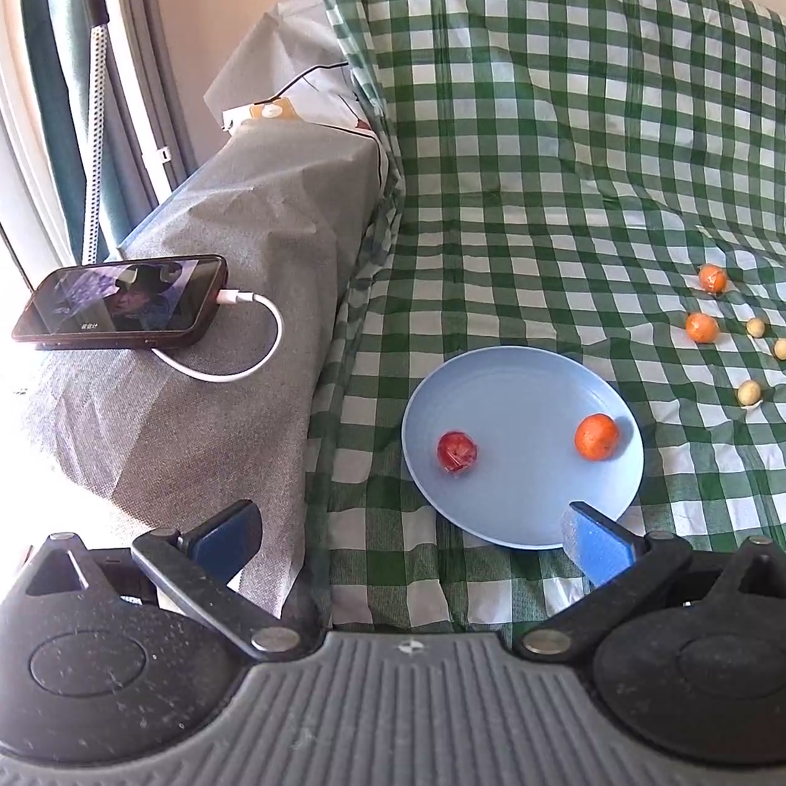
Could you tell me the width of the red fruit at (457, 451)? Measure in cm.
3.0cm
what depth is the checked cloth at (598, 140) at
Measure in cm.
58.2cm
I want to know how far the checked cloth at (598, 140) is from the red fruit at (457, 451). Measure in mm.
546mm
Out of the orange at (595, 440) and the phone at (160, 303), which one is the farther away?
the orange
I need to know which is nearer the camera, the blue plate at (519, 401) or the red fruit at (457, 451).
the red fruit
